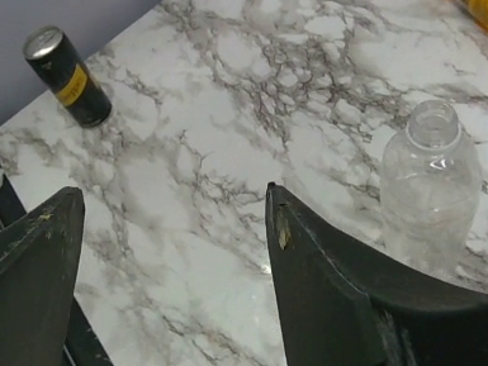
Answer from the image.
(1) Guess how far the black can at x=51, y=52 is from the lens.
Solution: 57.7 cm
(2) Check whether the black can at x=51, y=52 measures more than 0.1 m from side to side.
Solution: no
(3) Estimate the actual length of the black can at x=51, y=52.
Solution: 14.7 cm
